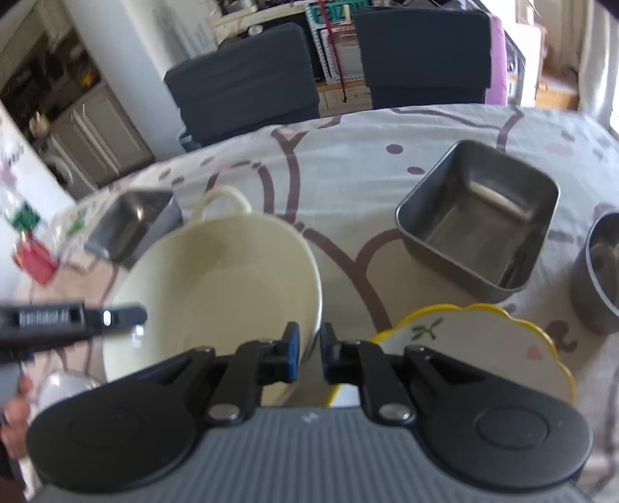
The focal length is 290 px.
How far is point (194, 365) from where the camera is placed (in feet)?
0.24

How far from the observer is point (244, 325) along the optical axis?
17.6 centimetres

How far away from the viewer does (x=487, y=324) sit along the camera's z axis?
0.14m

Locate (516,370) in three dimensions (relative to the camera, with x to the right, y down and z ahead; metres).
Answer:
(0.125, 0.065, 0.131)

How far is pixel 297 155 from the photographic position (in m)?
0.33

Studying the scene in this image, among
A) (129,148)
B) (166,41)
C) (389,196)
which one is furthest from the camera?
(129,148)

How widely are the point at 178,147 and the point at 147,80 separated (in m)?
0.62

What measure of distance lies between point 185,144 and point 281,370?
196.8cm

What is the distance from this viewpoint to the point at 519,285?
145 millimetres

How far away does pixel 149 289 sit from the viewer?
190mm

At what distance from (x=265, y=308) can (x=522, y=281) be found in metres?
0.17

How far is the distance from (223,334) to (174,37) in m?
2.36

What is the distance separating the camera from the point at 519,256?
0.19 metres

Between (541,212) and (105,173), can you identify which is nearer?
(541,212)

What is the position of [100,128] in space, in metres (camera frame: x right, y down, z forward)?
(-1.705, -1.096, 1.693)

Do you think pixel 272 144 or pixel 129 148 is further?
pixel 129 148

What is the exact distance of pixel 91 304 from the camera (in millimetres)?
288

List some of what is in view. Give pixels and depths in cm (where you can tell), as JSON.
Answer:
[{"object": "round steel bowl", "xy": [600, 271]}, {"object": "cloth-covered table", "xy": [348, 155], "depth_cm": 30.8}, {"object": "square steel container", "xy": [480, 221], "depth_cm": 22.0}]
